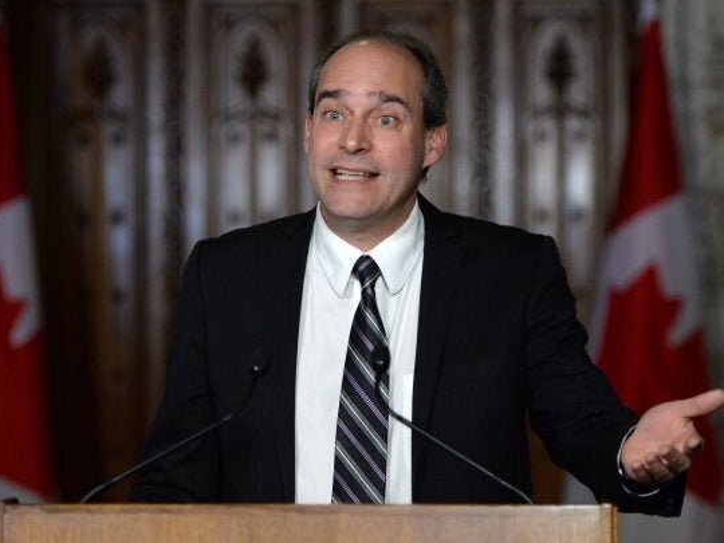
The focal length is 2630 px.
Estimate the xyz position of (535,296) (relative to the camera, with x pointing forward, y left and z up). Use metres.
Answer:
(5.42, -0.36, -0.05)

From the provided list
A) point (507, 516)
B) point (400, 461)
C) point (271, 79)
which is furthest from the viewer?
point (271, 79)

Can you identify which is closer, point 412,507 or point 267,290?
point 412,507

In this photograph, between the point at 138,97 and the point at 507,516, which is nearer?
the point at 507,516

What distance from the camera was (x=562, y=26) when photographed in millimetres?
10487

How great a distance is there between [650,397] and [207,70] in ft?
8.55

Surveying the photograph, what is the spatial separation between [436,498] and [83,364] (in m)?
5.75

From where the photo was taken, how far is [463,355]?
17.3ft

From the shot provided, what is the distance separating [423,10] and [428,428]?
18.3ft

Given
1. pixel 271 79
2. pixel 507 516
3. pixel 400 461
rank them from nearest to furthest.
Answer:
pixel 507 516 < pixel 400 461 < pixel 271 79

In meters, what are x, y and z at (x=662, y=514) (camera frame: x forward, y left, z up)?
(4.49, -0.51, -0.41)

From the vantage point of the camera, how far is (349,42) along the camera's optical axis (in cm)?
555

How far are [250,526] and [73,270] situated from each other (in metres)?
7.05

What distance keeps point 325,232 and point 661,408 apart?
62.3 inches

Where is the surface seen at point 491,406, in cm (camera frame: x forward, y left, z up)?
(520, -26, -27)

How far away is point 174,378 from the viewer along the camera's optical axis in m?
5.39

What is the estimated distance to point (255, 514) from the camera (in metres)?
3.71

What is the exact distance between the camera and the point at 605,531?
3.64 m

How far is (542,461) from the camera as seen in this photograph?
34.4 feet

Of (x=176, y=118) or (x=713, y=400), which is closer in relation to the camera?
(x=713, y=400)

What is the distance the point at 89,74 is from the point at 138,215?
0.60 meters

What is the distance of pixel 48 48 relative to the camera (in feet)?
34.7

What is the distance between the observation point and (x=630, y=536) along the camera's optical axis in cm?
893
